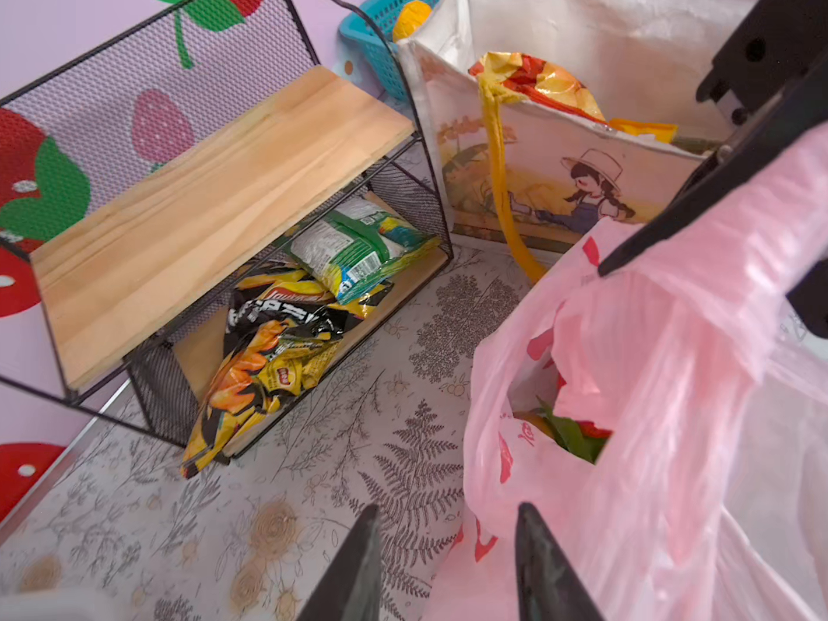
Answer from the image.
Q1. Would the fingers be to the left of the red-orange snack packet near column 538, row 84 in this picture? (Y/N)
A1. Y.

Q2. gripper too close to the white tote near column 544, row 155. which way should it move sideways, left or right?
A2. Left.

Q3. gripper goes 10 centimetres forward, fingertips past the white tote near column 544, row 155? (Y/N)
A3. N.

